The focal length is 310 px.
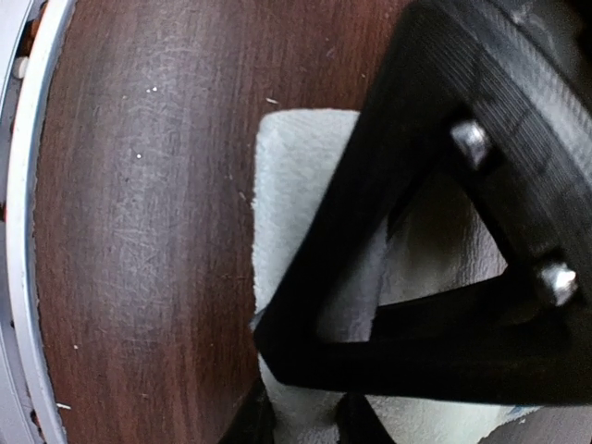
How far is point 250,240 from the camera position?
0.295 feet

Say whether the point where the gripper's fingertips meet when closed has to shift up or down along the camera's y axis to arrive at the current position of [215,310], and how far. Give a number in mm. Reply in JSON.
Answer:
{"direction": "up", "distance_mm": 27}

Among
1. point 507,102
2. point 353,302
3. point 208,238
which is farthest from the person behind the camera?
point 208,238

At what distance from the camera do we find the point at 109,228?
0.082 metres

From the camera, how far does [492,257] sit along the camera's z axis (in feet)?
0.356

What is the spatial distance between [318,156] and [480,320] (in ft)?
0.151

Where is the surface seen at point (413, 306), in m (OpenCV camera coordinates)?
(0.029, 0.022, 0.074)

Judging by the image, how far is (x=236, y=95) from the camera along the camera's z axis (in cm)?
8.5

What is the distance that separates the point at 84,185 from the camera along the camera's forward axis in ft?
0.259

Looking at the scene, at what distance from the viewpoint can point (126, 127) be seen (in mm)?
80

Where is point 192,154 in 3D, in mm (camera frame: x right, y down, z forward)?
(-31, -19, 84)

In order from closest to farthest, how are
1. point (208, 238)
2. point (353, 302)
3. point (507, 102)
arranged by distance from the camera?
point (507, 102), point (353, 302), point (208, 238)

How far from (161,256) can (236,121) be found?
0.148 feet

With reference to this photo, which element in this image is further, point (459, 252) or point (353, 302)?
point (459, 252)

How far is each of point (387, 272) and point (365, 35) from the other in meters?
0.079

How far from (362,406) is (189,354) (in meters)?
0.056

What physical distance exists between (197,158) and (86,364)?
0.270ft

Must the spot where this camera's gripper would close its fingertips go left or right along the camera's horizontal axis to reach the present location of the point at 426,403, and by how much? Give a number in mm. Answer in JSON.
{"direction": "right", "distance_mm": 49}

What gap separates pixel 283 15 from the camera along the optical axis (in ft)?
0.276

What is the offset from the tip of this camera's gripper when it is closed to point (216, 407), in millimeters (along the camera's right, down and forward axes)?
(-31, 11, 2)

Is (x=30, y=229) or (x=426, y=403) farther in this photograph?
(x=426, y=403)

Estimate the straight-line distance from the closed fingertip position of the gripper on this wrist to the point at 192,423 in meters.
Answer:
0.046

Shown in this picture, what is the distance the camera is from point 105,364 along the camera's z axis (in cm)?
8.6

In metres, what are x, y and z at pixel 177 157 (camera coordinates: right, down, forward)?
(-0.035, -0.018, 0.084)

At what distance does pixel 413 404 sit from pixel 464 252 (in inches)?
2.46

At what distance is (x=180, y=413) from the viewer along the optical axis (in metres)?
0.092
